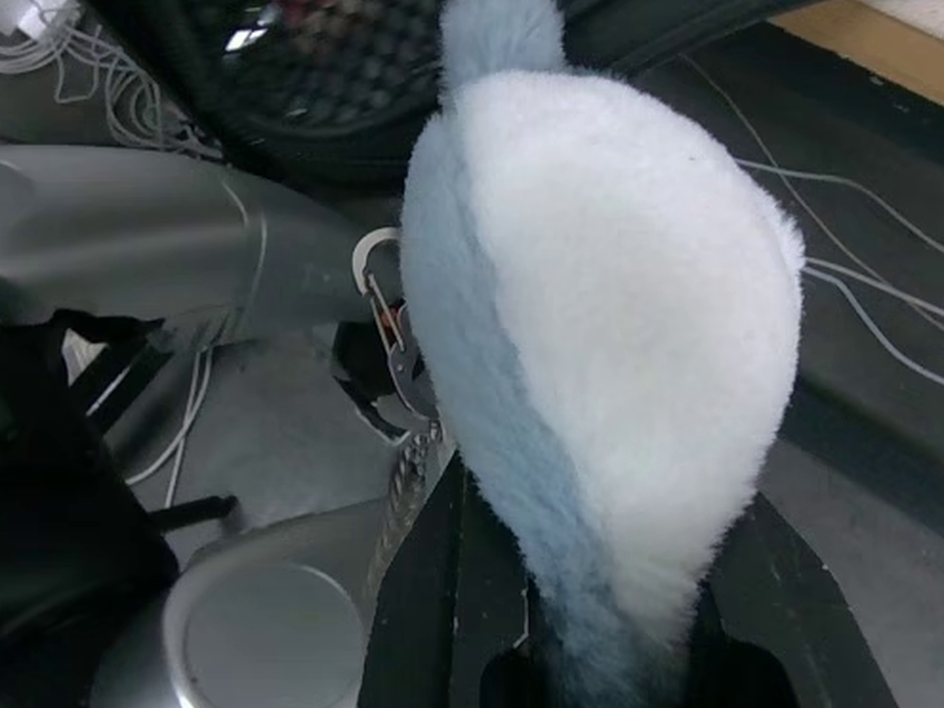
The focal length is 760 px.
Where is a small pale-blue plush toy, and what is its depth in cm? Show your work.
Location: (603, 273)
Endpoints: (444, 420), (798, 277)
Span in the image = √((798 − 444)² + (420 − 277)²) = 382 px
Actual span ≈ 3.5 cm
Distance from the camera = focal length × actual span ÷ span in the image = 760 × 3.5 ÷ 382 = 7.0 cm
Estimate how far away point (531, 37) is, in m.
0.090
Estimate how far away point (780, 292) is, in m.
0.065
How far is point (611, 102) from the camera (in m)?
0.073
